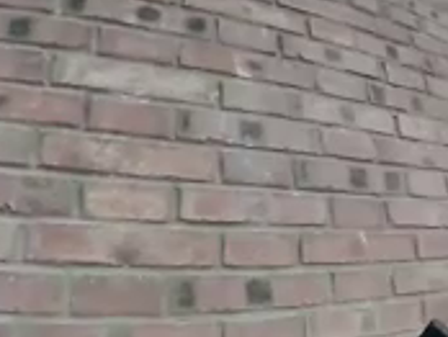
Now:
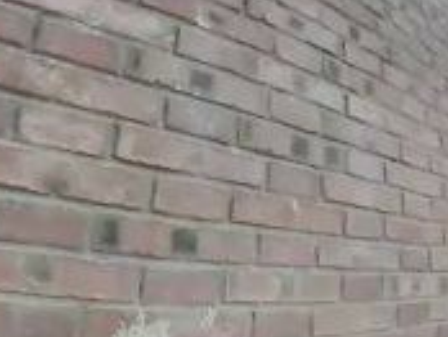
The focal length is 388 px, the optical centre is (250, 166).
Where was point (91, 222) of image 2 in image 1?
[166, 286]
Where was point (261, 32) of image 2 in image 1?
[300, 70]
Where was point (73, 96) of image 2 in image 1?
[131, 167]
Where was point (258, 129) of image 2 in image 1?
[314, 168]
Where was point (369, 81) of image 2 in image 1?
[415, 96]
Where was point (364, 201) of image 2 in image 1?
[431, 220]
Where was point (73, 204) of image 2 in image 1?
[146, 271]
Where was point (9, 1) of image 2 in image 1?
[55, 85]
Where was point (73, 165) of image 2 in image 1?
[141, 234]
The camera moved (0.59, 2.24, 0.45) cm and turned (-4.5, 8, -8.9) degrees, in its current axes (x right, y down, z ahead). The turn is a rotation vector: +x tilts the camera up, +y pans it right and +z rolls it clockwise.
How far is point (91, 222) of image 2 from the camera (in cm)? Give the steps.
Same point in image 1: (166, 286)
Lens distortion: too large to triangulate
Depth by eye ≈ 46.4 cm
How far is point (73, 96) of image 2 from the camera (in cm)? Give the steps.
Same point in image 1: (131, 167)
Lens distortion: too large to triangulate
Depth by eye ≈ 47.4 cm
